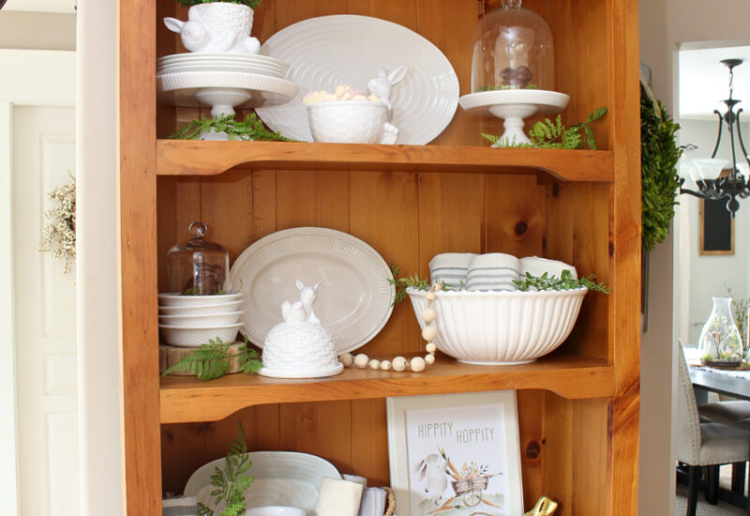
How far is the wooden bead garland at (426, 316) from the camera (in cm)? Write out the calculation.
Endpoints: (342, 364), (442, 287)
Physical size: about 24.4 cm
Apparent size = sqrt((442 - 342)^2 + (364 - 287)^2) = 126 px
Focal length: about 700 px
Distance from the camera = focal length * physical size / apparent size = 700 * 24.4 / 126 = 135.6 cm
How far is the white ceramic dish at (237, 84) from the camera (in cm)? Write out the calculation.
Endpoints: (156, 86), (298, 90)
Physical size: about 25.6 cm
Apparent size = sqrt((298 - 156)^2 + (90 - 86)^2) = 142 px
Distance from the camera = focal length * physical size / apparent size = 700 * 25.6 / 142 = 126.2 cm
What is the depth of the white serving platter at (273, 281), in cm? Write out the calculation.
Endpoints: (230, 288), (394, 288)
Physical size: about 35.3 cm
Apparent size = 394 - 230 = 164 px
Distance from the camera = focal length * physical size / apparent size = 700 * 35.3 / 164 = 150.7 cm
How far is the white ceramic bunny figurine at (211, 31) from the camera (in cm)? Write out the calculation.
Endpoints: (163, 23), (253, 25)
Physical size: about 16.2 cm
Apparent size = sqrt((253 - 163)^2 + (25 - 23)^2) = 90 px
Distance from the camera = focal length * physical size / apparent size = 700 * 16.2 / 90 = 126.0 cm
